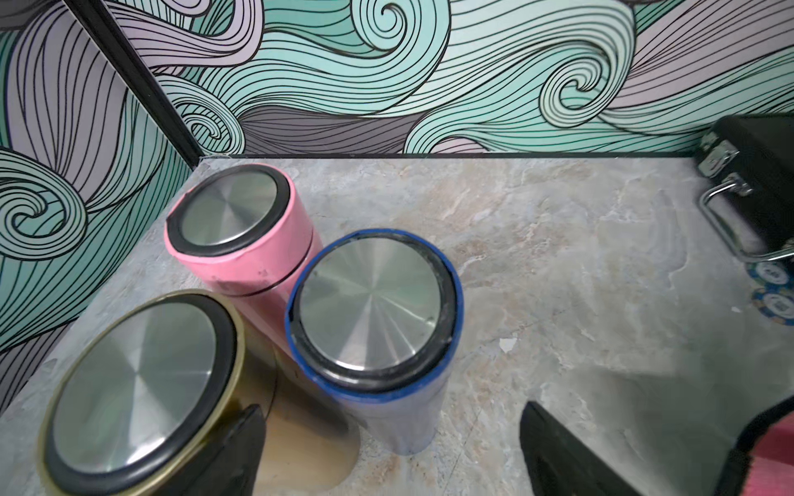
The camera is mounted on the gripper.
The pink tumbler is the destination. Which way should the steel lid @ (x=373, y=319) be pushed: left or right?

left

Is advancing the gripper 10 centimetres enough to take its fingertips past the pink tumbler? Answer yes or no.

yes

